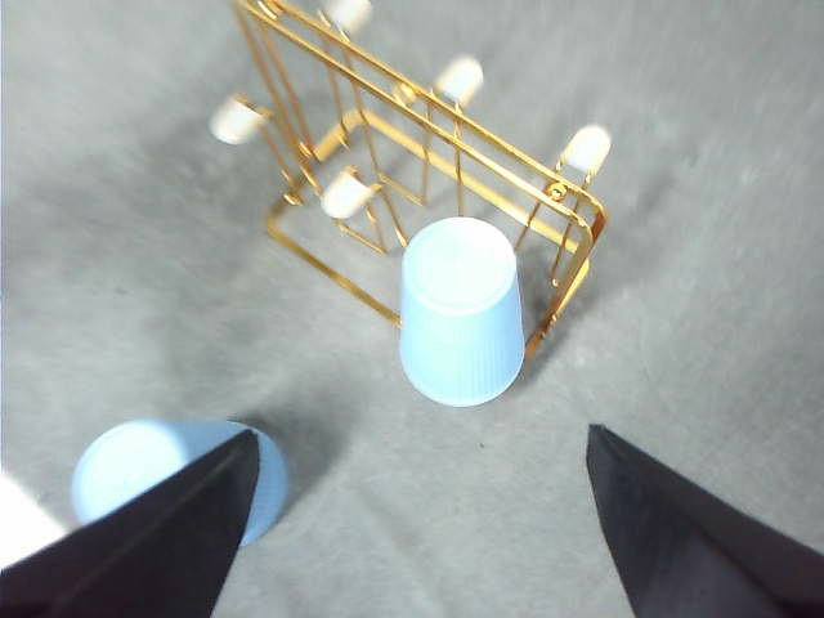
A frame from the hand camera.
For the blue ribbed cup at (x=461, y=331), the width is 63 millimeters.
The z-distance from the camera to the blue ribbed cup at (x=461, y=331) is 287 millimeters.
